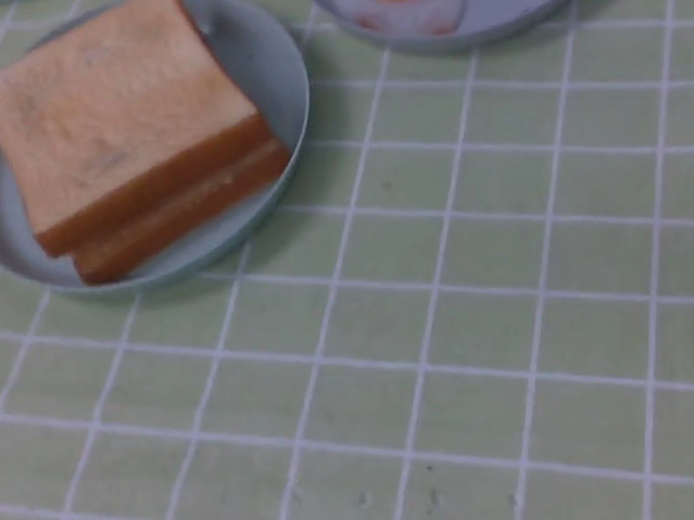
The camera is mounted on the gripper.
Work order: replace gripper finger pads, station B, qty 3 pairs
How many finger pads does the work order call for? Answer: 3 pairs
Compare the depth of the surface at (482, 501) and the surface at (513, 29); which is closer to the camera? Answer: The surface at (482, 501).
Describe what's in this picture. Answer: Two stacked slices of bread sit on a round plate on a green cloth with a white grid, with part of another dish at the top edge.
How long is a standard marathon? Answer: about 42.2 km
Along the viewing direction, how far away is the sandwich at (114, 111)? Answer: 19.2 inches.
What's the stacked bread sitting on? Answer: a round grey-blue plate
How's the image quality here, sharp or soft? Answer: soft, a bit blurry
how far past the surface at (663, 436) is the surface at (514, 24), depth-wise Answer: 4.3 inches.
